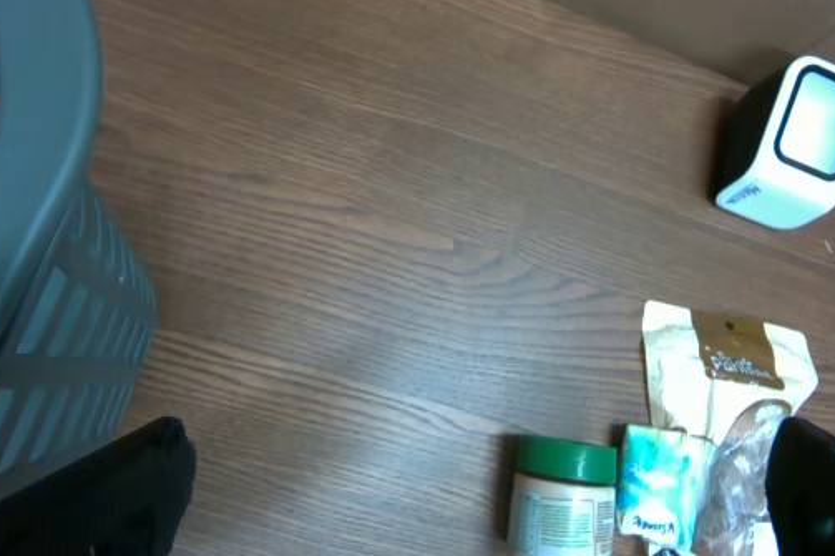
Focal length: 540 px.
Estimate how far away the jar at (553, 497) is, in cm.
34.6
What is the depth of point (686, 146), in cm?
50.6
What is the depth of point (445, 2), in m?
0.47
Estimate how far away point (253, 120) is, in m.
0.41
